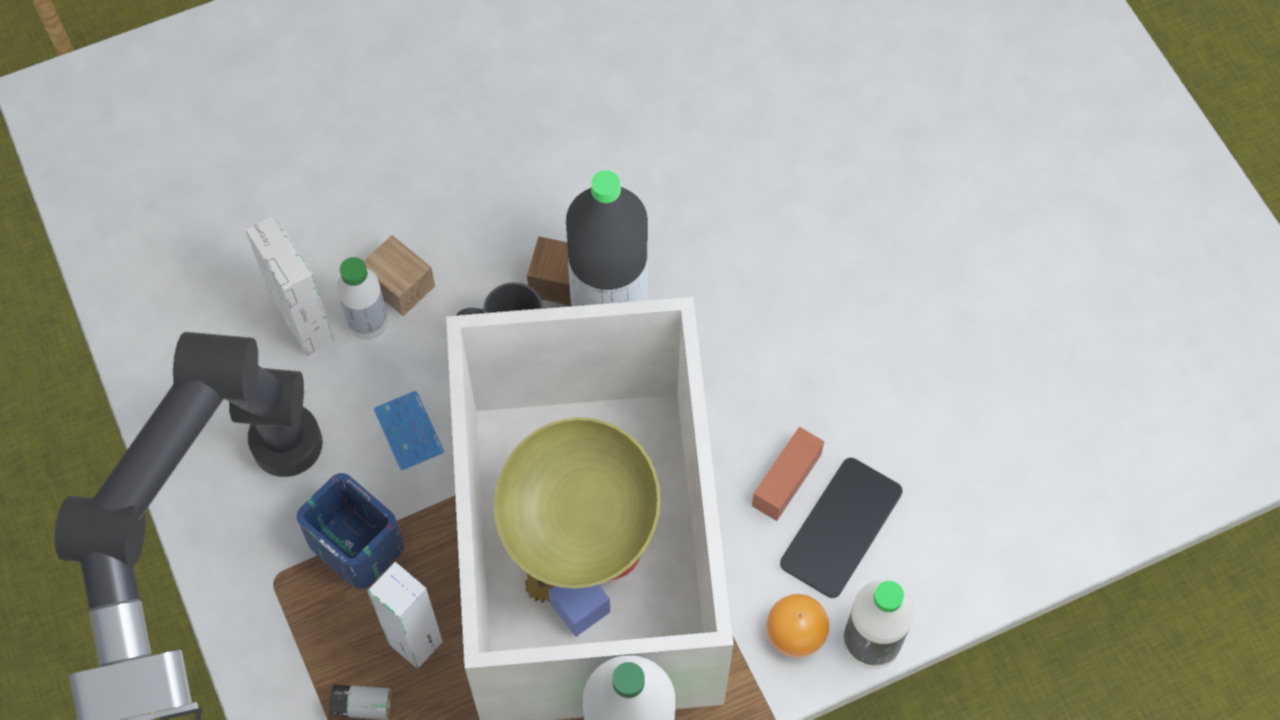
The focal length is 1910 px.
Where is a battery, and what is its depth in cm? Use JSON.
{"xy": [360, 702], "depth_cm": 201.3}
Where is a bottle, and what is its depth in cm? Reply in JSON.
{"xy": [878, 624], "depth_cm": 195.3}
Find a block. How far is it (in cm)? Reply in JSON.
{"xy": [580, 606], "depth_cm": 204.0}
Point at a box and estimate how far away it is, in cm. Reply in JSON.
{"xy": [405, 615], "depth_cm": 191.1}
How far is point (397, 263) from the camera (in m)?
2.22
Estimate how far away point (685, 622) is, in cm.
208.1
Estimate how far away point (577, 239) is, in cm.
201.7
